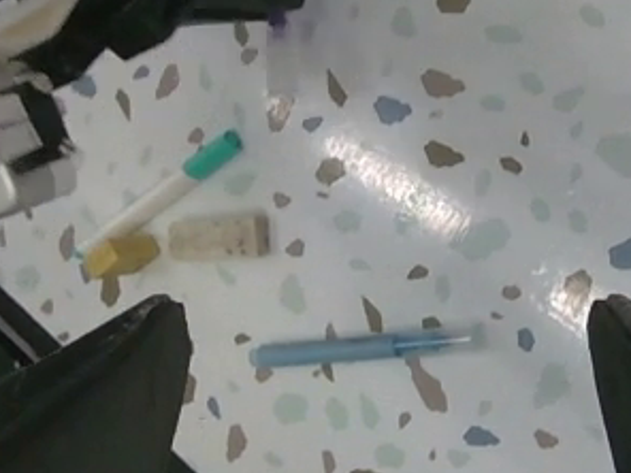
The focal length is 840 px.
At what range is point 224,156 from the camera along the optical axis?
0.420m

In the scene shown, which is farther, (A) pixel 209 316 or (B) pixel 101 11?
(A) pixel 209 316

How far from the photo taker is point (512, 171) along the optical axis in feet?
1.138

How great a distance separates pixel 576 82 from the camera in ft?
1.079

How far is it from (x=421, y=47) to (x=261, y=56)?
0.281ft

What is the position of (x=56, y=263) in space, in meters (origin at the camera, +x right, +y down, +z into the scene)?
(-0.147, 0.015, 0.497)

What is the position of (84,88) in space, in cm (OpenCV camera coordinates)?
(-12.7, -8.2, 47.3)

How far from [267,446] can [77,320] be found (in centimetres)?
14.0

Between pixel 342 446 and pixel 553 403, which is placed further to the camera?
pixel 342 446

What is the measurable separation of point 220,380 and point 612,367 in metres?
0.326

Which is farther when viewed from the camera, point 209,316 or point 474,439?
point 209,316

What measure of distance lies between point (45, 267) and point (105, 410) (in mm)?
411

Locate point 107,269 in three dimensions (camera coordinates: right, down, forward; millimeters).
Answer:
(-103, 16, 432)

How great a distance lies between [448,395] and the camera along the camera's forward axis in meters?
0.371

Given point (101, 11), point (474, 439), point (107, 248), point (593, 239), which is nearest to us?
point (101, 11)

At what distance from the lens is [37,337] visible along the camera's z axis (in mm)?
510

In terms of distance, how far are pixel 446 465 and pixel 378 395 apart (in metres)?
0.044

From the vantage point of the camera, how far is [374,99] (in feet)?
1.242

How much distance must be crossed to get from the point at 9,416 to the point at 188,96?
0.355 meters

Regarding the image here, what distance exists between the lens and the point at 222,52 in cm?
42.1

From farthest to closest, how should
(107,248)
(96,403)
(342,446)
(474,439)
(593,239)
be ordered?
(107,248)
(342,446)
(474,439)
(593,239)
(96,403)

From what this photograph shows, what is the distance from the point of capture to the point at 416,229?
0.373 m

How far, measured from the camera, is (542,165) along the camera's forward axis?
340mm
